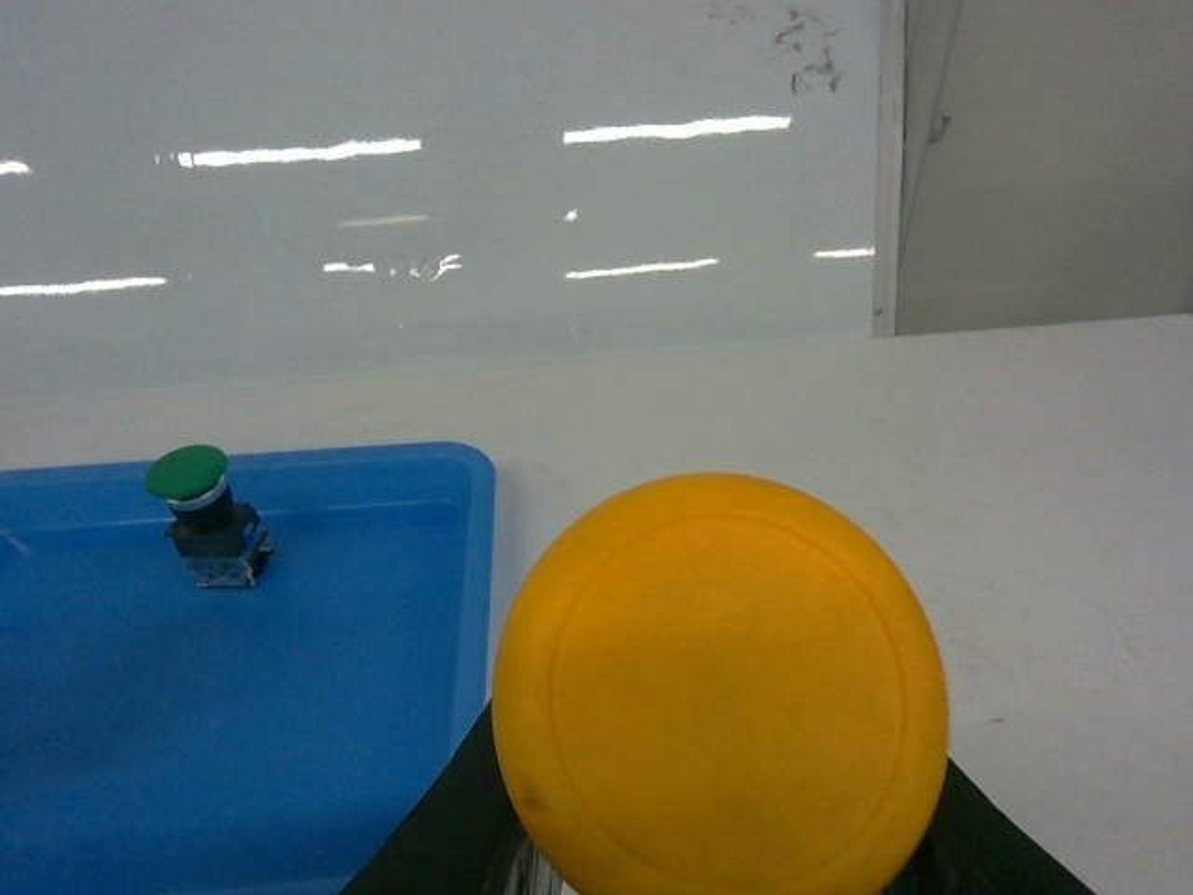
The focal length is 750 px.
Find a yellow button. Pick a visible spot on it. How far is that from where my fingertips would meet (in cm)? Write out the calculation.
Where the fingertips would meet: at (676, 633), depth: about 10.1 cm
Yellow button: at (724, 675), depth: about 6.5 cm
Forward = object depth - fingertip depth = 6.5 - 10.1 = -3.6 cm
Right of the fingertips: about 0.1 cm
Down from the fingertips: about -0.5 cm
Distance = sqrt(forward^2 + right^2 + down^2) = sqrt((-3.6)^2 + 0.1^2 + (-0.5)^2) = 3.6 cm
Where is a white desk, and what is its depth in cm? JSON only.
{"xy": [1044, 485], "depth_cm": 47.2}
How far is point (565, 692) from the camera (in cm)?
6.4
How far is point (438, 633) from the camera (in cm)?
38.4
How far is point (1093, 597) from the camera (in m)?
0.40
